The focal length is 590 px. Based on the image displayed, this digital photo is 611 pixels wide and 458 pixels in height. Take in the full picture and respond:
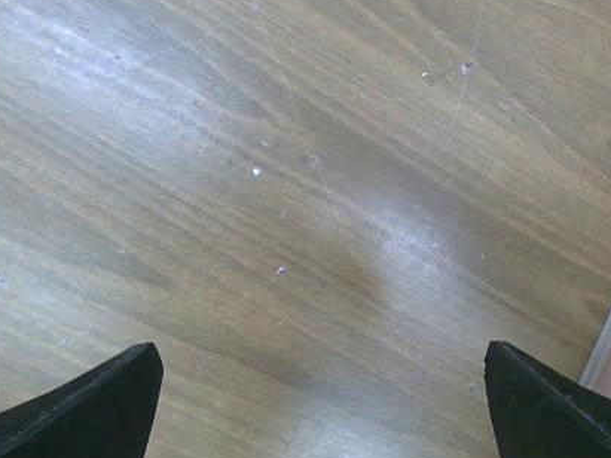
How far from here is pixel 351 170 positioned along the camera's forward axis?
22.3cm

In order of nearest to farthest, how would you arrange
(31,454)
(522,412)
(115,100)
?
(31,454)
(522,412)
(115,100)

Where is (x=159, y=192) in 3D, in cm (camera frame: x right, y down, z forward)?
(-5.4, -1.3, 22.2)

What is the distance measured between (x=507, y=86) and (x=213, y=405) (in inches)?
6.58

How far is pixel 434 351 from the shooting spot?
227mm

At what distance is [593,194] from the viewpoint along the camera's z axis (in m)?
0.225

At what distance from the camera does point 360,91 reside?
22.2cm

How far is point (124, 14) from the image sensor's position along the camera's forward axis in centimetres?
21.8

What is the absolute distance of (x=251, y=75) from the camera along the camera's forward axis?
0.220 meters

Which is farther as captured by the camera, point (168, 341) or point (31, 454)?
point (168, 341)

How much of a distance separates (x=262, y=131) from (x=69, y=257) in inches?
3.38

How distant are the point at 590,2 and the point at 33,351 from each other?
0.250 metres

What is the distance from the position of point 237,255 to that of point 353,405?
75mm

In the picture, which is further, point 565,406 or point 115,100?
point 115,100

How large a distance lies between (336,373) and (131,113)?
0.124 metres

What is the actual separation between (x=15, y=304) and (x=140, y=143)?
7.6cm

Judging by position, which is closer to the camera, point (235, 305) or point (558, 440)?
point (558, 440)

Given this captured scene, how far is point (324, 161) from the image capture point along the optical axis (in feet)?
0.730

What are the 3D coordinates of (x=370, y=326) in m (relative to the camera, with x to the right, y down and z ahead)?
(0.026, 0.038, 0.226)

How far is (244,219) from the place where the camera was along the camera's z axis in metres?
0.223

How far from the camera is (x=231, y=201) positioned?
222 millimetres

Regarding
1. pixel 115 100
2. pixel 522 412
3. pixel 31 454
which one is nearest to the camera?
pixel 31 454

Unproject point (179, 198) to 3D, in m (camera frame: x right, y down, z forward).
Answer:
(-0.047, -0.011, 0.222)
